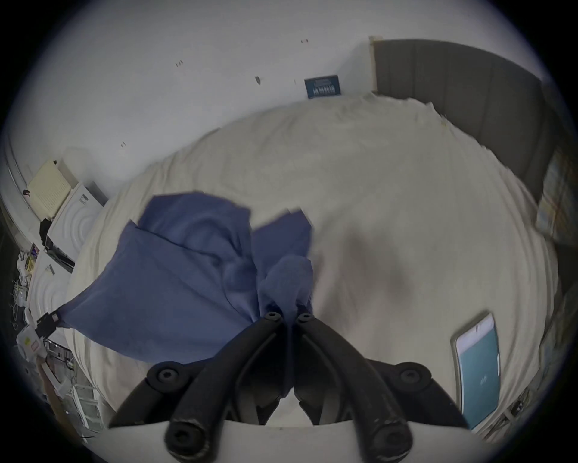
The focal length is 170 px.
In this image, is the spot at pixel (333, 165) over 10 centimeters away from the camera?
yes
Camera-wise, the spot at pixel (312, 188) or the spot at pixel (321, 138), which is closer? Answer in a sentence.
Of the spot at pixel (312, 188) and the spot at pixel (321, 138), the shallower in depth is the spot at pixel (312, 188).
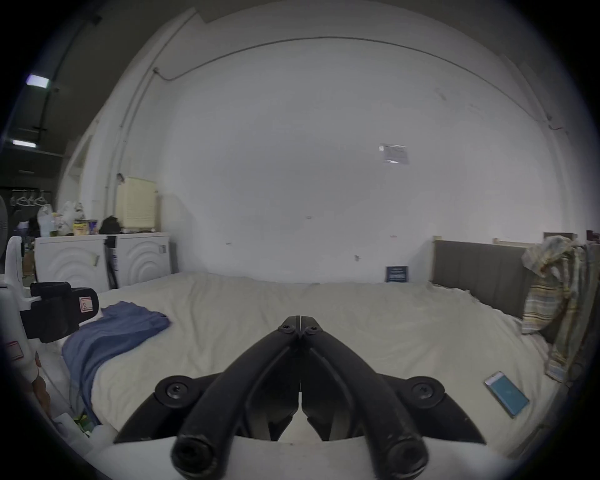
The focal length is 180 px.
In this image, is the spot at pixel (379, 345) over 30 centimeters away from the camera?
yes
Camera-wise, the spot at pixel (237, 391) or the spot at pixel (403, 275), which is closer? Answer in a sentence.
Of the spot at pixel (237, 391) and the spot at pixel (403, 275), the shallower in depth is the spot at pixel (237, 391).
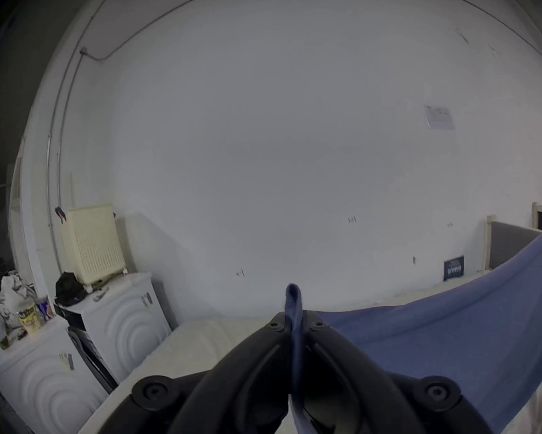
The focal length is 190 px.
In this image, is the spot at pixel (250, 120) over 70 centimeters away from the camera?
yes
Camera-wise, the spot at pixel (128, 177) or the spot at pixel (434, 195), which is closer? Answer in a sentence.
Of the spot at pixel (128, 177) and the spot at pixel (434, 195), the shallower in depth is the spot at pixel (434, 195).
